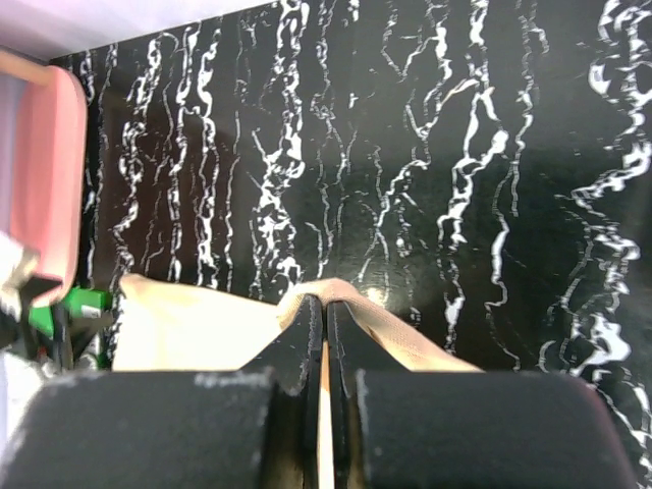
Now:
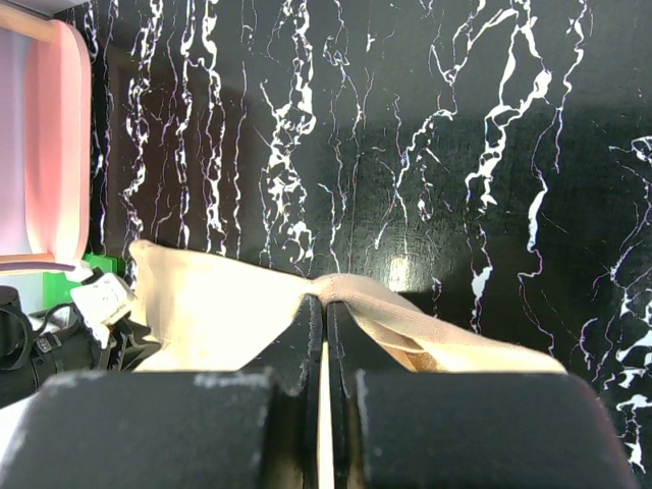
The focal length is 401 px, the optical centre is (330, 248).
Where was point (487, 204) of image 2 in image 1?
[458, 242]
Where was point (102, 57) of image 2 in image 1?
[97, 101]
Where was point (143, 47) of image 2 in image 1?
[139, 94]
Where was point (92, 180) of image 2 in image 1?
[82, 216]
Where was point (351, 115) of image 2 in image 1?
[336, 162]
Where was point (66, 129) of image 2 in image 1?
[59, 167]
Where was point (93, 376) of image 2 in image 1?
on the gripper
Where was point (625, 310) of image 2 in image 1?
[575, 333]
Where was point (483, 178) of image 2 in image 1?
[453, 220]
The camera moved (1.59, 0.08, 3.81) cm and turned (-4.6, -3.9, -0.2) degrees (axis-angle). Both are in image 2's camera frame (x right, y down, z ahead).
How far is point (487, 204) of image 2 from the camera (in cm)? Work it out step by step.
Match in image 1: (458, 242)
Lens distortion: small
Corrected for the turn = (458, 242) rotated by (4.6, 3.9, 0.2) degrees = (490, 210)
Parallax in y = 210 - 204 = 6 px, too small to triangulate
Depth by eye ~ 33.0 cm
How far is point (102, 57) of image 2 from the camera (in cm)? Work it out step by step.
Match in image 1: (97, 101)
Lens distortion: small
Corrected for the turn = (97, 101) rotated by (4.6, 3.9, 0.2) degrees = (126, 69)
Parallax in x = 126 - 102 = 24 px
Pixels from centre = 126 - 330 = -204 px
Depth = (focal length * move right - pixels from centre * move ahead) / parallax = (401 * 1.59 - (-204) * 3.81) / 24 = (637.59 - (-777.24)) / 24 = 1414.83 / 24 = 59.0 cm
